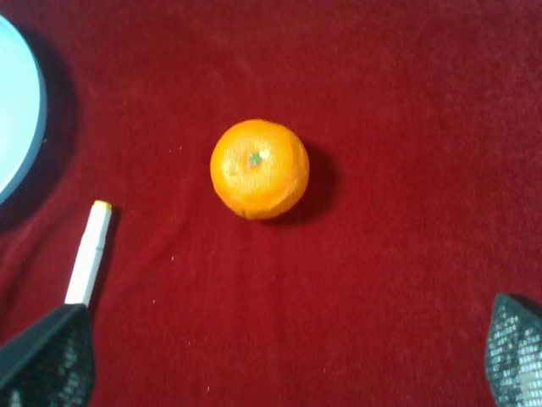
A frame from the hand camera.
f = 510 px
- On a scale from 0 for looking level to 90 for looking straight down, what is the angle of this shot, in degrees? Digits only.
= 76
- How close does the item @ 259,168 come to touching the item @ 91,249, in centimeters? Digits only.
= 9.3
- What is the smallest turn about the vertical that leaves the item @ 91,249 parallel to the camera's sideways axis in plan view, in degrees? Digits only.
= 79
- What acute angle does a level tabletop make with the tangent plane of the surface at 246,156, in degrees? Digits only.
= 4
